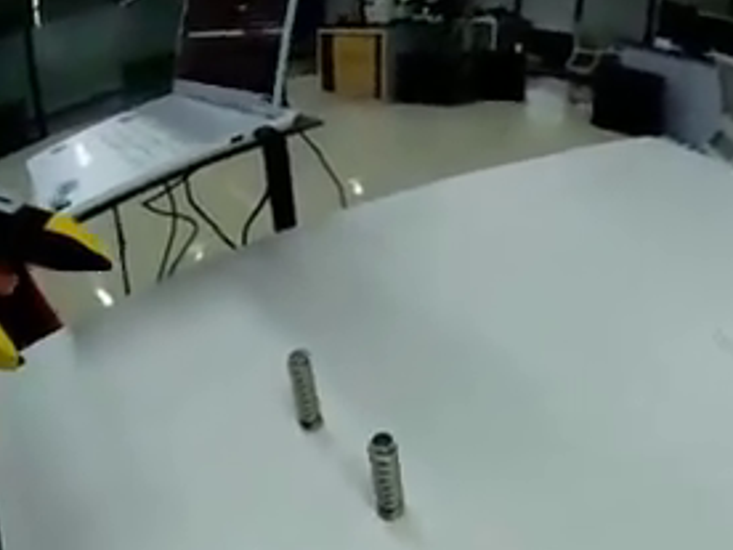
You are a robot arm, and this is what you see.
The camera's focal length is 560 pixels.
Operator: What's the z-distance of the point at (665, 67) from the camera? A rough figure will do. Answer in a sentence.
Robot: In this image, the depth of the point at (665, 67) is roughly 384cm.
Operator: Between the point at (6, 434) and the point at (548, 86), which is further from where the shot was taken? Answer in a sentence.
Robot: Between the point at (548, 86) and the point at (6, 434), the one lying at greater depth is the point at (548, 86).
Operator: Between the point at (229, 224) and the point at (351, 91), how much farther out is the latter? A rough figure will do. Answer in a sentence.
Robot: The depth gap between the point at (229, 224) and the farther point at (351, 91) is 246cm.
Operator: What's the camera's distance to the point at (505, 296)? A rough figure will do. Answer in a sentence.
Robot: Looking through the camera, the point at (505, 296) is about 50cm away.
